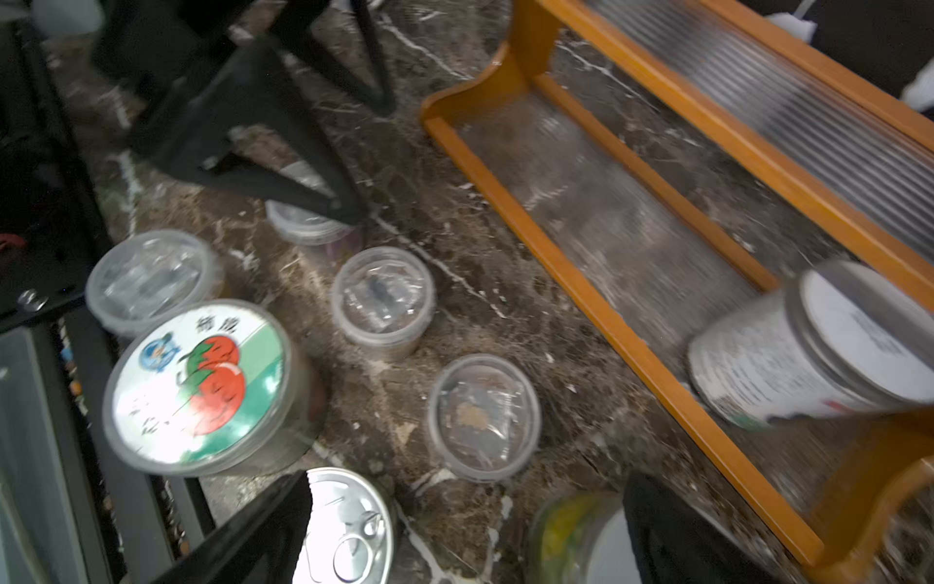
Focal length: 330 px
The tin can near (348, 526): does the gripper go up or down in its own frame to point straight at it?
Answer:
down
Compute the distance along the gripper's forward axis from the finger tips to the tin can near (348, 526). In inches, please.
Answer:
1.5
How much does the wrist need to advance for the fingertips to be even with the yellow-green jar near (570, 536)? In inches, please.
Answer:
1.5
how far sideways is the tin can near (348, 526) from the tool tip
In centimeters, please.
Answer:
left 6.0
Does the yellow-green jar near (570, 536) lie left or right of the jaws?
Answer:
right
